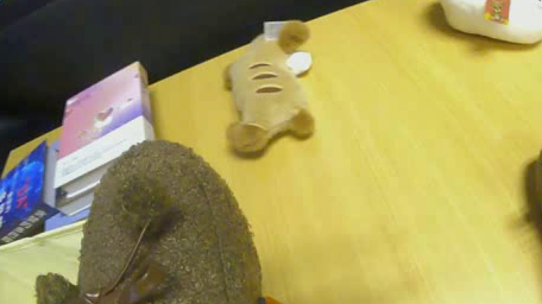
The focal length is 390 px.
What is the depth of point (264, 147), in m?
0.535
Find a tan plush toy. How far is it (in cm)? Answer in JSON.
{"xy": [260, 80], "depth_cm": 52.9}
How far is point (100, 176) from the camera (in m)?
0.481
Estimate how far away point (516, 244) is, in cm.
30.6
